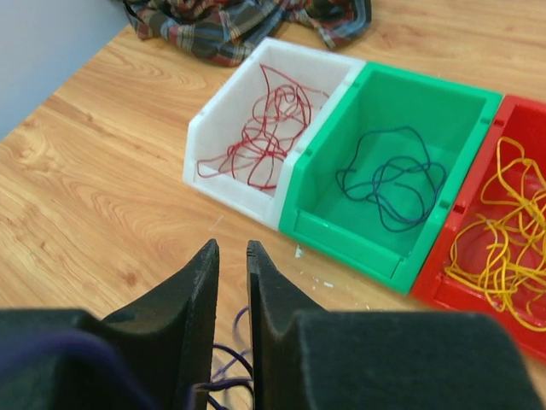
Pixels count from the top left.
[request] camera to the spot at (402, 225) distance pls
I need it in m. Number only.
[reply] 0.348
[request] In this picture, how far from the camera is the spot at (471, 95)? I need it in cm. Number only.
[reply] 32.1
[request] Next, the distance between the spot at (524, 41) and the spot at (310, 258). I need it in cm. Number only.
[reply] 37.1
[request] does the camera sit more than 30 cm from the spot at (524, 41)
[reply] yes
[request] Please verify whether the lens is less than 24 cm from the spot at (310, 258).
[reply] no
